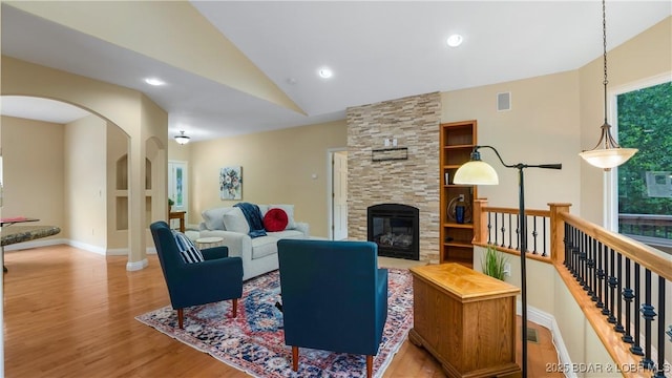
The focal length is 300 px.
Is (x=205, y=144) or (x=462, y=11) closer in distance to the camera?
(x=462, y=11)

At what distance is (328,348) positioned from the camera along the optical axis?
1942 millimetres

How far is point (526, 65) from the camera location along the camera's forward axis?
153 inches

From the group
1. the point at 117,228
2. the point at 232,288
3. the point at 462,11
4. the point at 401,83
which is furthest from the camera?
the point at 117,228

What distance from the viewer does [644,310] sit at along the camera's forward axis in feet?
3.78

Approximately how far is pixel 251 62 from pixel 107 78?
74.9 inches

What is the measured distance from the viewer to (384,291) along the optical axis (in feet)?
7.25

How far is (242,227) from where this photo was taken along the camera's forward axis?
13.3 feet

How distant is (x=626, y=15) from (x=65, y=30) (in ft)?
17.2

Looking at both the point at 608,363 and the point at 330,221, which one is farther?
the point at 330,221

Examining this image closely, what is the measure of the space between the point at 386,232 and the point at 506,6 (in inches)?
141

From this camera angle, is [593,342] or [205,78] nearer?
[593,342]

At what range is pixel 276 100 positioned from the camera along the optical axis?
5.21m

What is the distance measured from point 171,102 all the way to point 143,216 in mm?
1926

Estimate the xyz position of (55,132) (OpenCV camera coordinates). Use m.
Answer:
(-6.02, -1.20, 6.38)

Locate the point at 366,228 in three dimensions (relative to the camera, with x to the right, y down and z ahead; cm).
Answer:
(56, 72, 542)

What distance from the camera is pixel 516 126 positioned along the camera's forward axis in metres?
4.16

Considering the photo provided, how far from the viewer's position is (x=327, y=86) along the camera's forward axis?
5.01 meters

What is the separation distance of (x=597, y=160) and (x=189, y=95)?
502 centimetres

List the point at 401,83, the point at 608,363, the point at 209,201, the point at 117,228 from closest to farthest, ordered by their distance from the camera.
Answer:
the point at 608,363 < the point at 401,83 < the point at 117,228 < the point at 209,201

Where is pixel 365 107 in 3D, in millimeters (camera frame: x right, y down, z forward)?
(542, -1473, 5383)

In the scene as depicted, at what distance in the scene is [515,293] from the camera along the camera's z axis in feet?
6.37

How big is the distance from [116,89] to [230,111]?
185 cm
